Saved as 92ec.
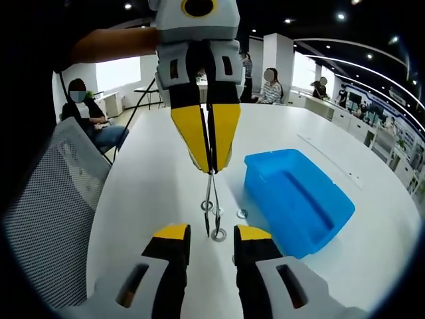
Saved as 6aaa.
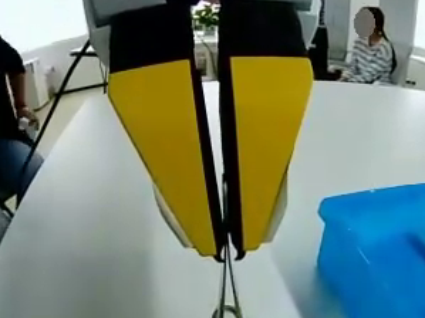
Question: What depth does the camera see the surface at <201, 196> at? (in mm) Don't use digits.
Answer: sixty-four millimetres

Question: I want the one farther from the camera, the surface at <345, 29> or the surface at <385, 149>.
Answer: the surface at <345, 29>

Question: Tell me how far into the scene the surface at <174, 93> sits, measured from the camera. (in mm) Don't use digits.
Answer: sixty-seven millimetres

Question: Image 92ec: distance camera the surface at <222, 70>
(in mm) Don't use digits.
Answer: ninety-six millimetres

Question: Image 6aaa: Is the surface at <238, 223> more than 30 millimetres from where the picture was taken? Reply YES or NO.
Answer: YES

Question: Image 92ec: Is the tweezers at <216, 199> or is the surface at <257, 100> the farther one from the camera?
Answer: the surface at <257, 100>

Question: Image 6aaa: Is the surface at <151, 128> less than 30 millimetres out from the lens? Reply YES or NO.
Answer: NO

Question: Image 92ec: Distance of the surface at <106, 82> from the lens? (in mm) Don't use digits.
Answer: two thousand eight hundred ninety-one millimetres

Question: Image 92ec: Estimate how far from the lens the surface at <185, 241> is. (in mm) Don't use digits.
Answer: eighty millimetres

